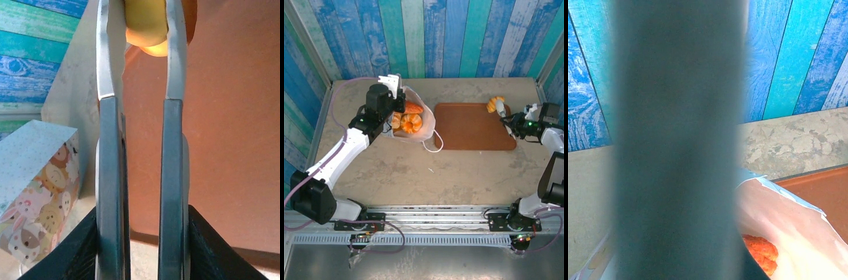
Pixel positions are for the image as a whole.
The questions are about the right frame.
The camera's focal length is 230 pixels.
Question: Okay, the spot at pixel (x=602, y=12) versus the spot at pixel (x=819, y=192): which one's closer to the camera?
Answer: the spot at pixel (x=602, y=12)

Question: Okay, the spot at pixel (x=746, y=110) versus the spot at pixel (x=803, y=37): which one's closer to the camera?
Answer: the spot at pixel (x=803, y=37)

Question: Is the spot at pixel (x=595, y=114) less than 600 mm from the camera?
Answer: yes

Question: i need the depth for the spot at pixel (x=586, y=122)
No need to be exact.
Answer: 471 mm

